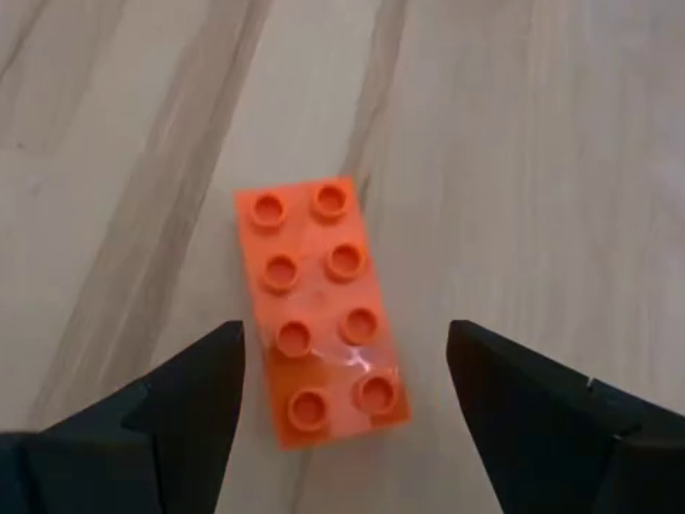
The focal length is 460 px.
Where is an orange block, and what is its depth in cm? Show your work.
Pixel: (321, 310)
Edge pixels: (290, 185), (346, 436)
Size in the image = sqrt((346 - 290)**2 + (436 - 185)**2) = 257 px
Real size ~ 6.4 cm
Depth = focal length * real size / size in the image = 460 * 6.4 / 257 = 11.5 cm
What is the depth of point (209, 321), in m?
0.130
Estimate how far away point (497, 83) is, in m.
0.164
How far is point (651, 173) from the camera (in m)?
0.158
